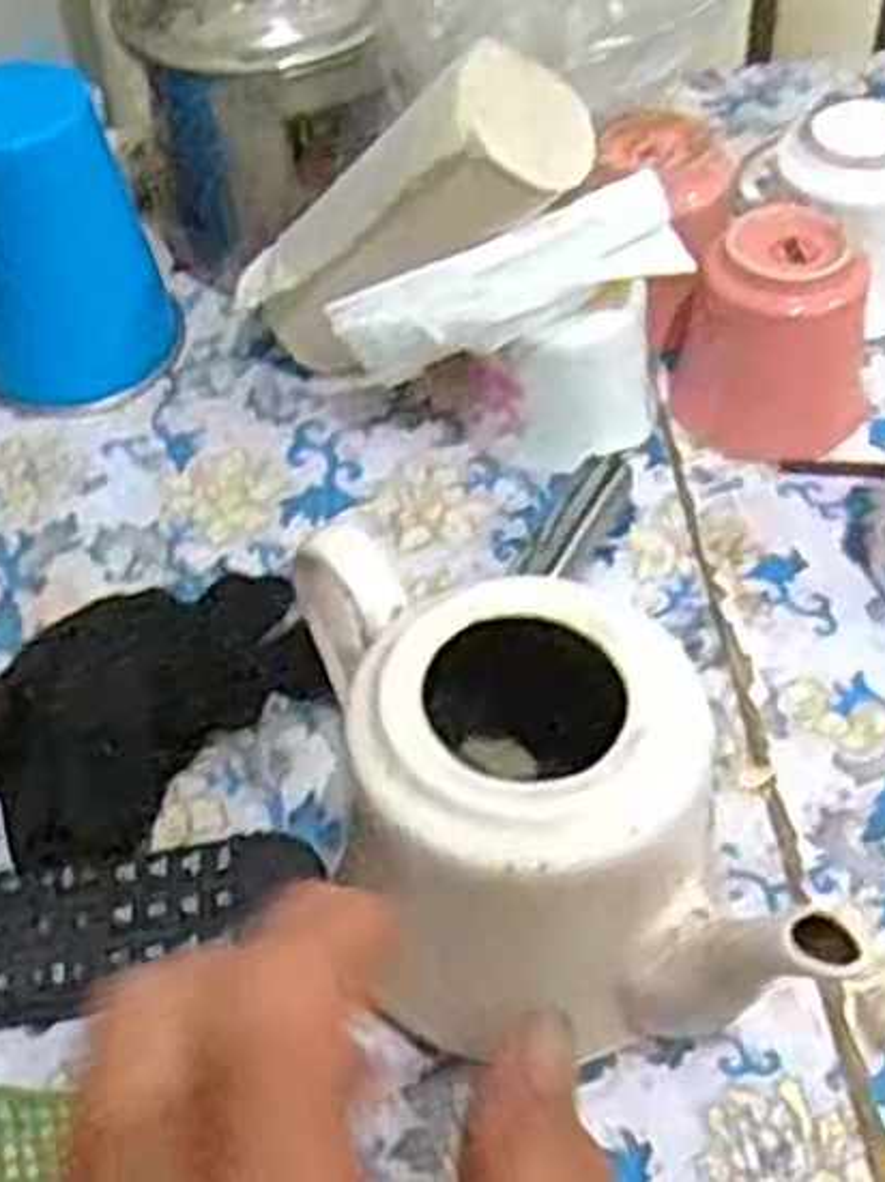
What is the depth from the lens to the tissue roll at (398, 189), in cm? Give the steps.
Edges: (283, 348), (563, 79)
Physical size across the line of sight ≈ 12.9 cm
Apparent size = √((563 - 283)² + (348 - 79)²) = 388 px
Focal length ≈ 1490 px
Depth = focal length × physical size / apparent size = 1490 × 12.9 / 388 = 49.5 cm
